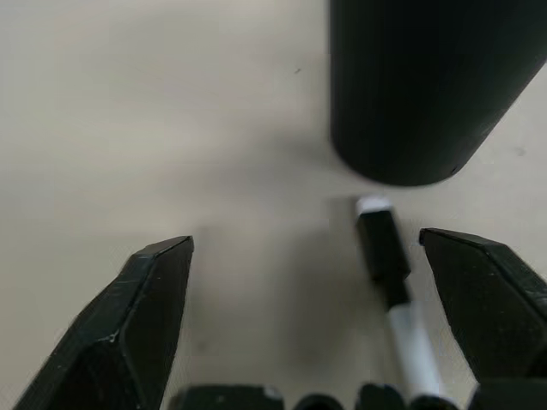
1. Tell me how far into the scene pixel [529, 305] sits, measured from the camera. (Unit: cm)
6.1 cm or so.
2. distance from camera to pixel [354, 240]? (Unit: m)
I'd estimate 0.126 m.
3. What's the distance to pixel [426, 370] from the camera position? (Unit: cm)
Maybe 10.1 cm.
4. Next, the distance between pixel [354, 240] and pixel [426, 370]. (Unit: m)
Just about 0.048 m.
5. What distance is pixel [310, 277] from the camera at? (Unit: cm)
11.9 cm.
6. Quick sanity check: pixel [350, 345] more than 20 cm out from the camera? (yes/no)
No.
